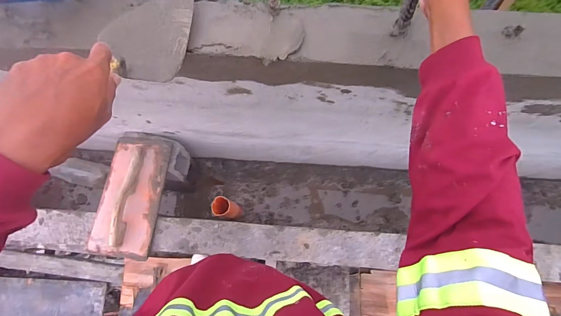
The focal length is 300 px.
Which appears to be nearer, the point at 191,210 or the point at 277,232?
the point at 277,232

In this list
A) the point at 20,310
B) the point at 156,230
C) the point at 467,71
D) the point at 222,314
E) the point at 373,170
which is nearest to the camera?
the point at 467,71

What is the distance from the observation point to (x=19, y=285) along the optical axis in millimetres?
1417

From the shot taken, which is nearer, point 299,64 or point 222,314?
point 222,314

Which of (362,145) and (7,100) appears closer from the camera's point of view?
(7,100)

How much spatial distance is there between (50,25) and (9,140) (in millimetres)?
373

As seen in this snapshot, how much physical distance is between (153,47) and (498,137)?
1.493 ft

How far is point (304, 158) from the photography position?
106.5 centimetres

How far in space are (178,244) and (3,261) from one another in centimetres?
117.0

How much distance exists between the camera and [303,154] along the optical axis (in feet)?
3.410

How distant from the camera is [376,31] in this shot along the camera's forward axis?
48.3 centimetres

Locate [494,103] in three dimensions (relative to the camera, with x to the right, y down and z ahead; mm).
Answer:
(223, -57, 316)

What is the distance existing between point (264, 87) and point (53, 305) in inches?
60.95

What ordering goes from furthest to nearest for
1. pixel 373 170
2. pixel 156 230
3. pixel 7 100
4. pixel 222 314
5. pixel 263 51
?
pixel 373 170
pixel 156 230
pixel 263 51
pixel 222 314
pixel 7 100

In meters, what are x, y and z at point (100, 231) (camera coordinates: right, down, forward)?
(-0.489, 0.201, 0.826)

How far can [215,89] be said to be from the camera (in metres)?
0.609

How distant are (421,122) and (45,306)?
1793 millimetres

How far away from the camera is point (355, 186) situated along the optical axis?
3.719ft

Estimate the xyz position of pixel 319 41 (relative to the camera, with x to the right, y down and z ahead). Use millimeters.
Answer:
(61, -182, 476)

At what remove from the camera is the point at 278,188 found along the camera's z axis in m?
1.143

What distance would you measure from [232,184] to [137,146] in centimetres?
37.4

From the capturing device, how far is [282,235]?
0.830 m

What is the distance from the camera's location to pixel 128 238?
2.694 ft
